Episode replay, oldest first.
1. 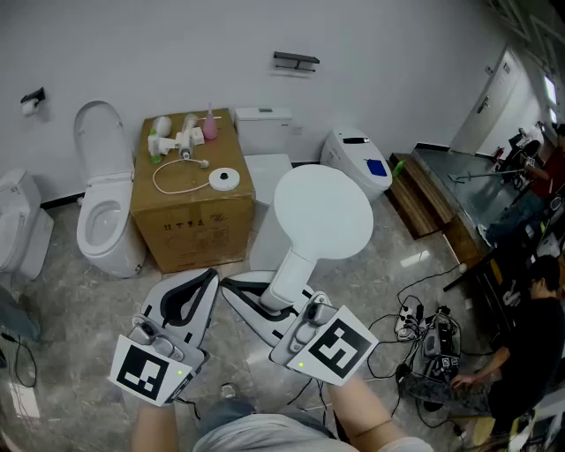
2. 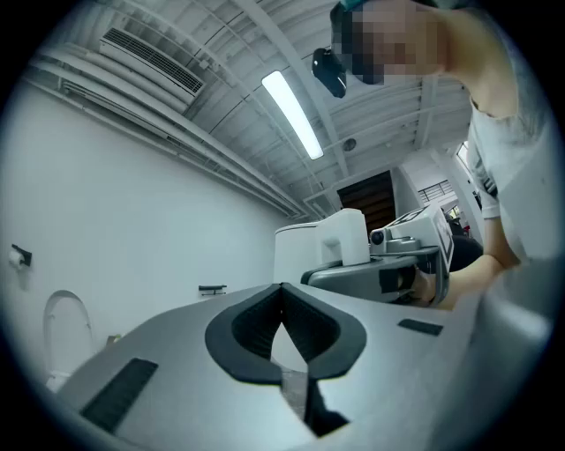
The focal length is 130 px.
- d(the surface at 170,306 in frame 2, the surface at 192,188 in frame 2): 1.23 metres
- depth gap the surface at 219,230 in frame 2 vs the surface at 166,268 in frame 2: 0.60 metres
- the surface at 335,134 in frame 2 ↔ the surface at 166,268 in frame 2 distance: 2.29 metres
